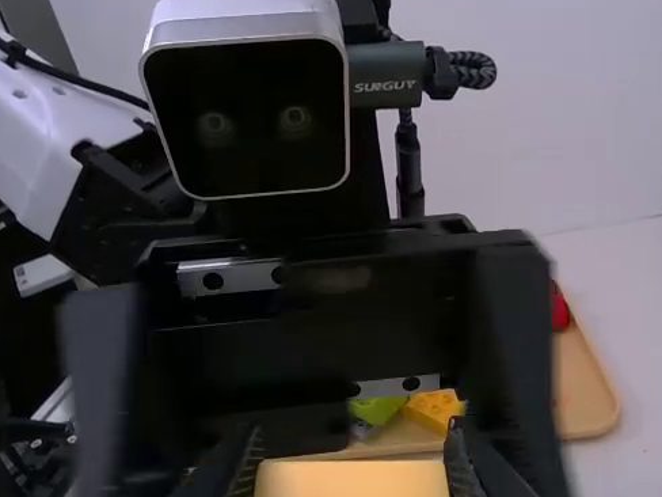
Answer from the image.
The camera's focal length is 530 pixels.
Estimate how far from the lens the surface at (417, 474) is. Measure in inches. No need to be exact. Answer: 3
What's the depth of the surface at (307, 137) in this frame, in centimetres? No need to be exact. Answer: 13
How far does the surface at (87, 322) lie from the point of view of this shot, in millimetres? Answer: 126
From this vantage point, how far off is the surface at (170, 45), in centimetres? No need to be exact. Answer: 11
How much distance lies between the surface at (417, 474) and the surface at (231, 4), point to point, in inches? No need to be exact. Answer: 4
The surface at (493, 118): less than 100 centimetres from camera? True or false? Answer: true
